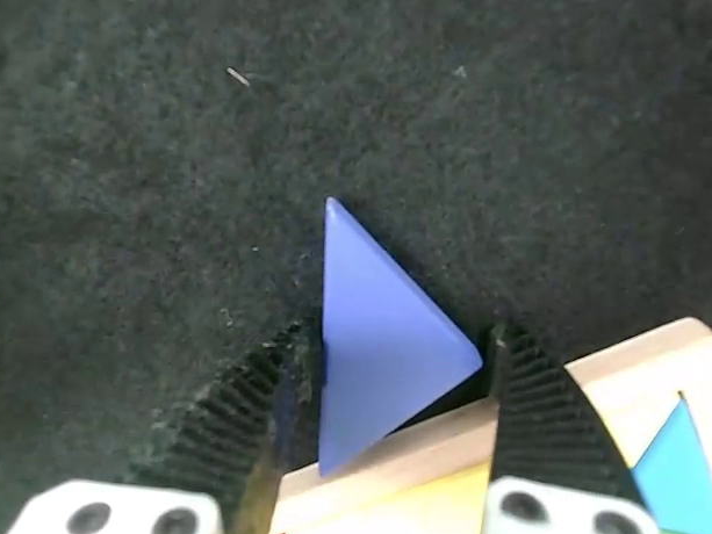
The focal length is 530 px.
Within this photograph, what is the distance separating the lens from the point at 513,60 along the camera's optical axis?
105 millimetres

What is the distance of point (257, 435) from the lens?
0.303 ft

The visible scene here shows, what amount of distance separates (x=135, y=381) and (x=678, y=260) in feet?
0.43

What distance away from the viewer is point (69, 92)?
4.21 inches

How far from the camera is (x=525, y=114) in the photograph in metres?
0.11

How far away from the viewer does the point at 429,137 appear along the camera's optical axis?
0.362ft

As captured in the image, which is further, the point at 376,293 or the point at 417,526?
the point at 417,526

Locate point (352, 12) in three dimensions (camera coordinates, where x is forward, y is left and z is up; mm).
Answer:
(102, 1, 49)

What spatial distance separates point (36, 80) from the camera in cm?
10.6

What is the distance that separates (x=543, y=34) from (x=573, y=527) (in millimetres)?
87

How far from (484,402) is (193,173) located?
0.09 m

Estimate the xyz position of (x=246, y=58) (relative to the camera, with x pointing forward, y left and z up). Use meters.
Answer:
(0.104, 0.022, 0.041)

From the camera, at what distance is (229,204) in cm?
11.6

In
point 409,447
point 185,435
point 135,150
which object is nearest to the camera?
point 185,435

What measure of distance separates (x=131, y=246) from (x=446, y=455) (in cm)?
9.0

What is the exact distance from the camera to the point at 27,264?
4.76 inches

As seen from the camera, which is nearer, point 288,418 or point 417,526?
point 288,418
